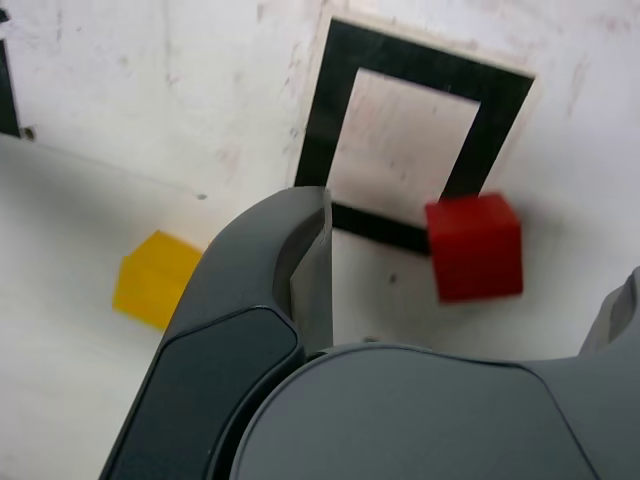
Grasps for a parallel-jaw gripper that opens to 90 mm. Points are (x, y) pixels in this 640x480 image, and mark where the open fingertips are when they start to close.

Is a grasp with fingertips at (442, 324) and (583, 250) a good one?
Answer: No

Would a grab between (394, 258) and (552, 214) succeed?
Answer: Yes

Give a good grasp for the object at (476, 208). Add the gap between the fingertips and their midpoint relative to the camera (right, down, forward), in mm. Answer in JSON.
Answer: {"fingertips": [[407, 245], [530, 228]], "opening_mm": 61, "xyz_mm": [78, -2, 203]}

